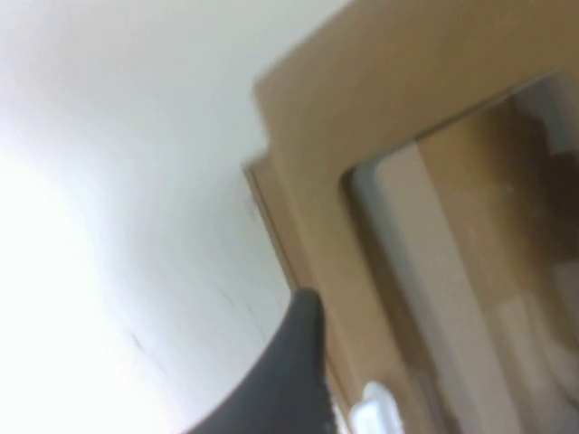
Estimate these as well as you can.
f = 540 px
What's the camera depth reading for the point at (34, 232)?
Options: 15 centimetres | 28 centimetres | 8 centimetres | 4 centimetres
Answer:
28 centimetres
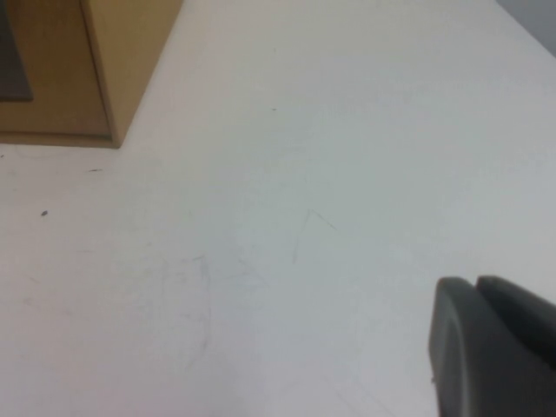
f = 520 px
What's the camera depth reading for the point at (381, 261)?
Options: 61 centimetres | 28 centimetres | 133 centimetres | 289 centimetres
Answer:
28 centimetres
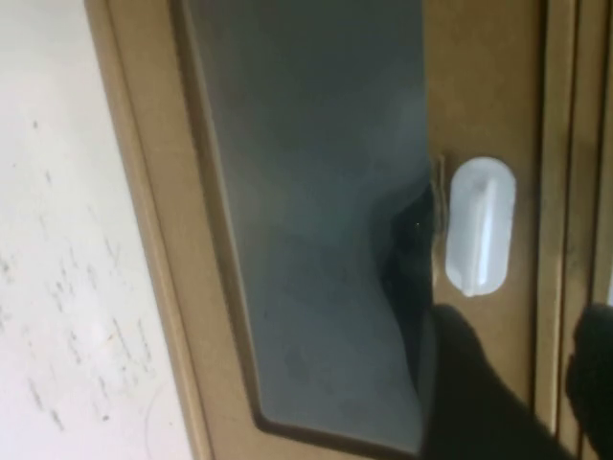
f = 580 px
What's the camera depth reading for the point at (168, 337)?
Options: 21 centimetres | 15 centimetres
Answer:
21 centimetres
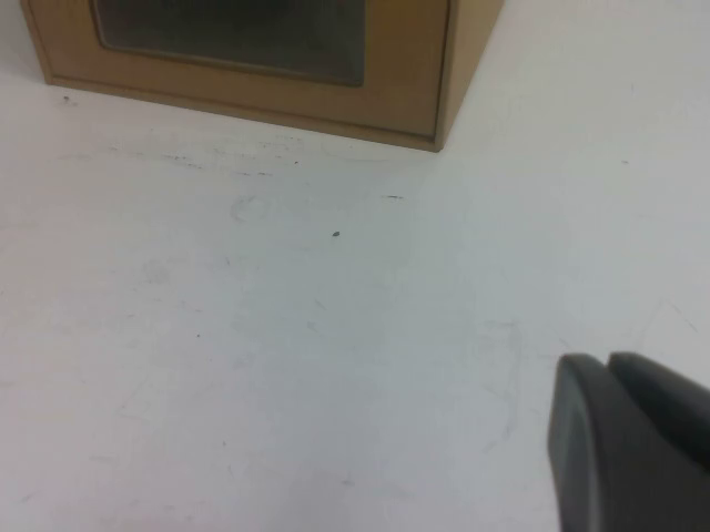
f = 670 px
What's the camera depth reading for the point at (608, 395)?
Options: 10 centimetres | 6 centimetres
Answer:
10 centimetres
